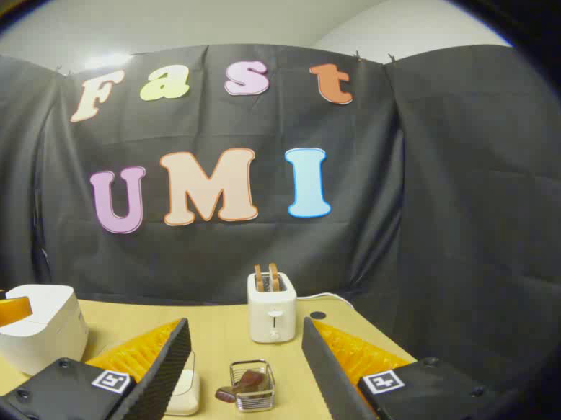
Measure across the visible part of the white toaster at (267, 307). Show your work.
Physical span ≈ 11.9 cm
Edges: (248, 308), (295, 307)
Apparent span = √((295 - 248)² + (308 - 307)²) = 47 px
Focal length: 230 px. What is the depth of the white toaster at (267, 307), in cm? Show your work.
Depth = focal length × physical span / apparent span = 230 × 11.9 / 47 = 58.2 cm
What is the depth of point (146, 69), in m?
0.784
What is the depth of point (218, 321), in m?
0.713
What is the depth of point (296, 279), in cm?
89.1
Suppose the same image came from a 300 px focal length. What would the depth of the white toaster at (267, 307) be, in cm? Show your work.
Depth = focal length × physical span / apparent span = 300 × 11.9 / 47 = 76.0 cm
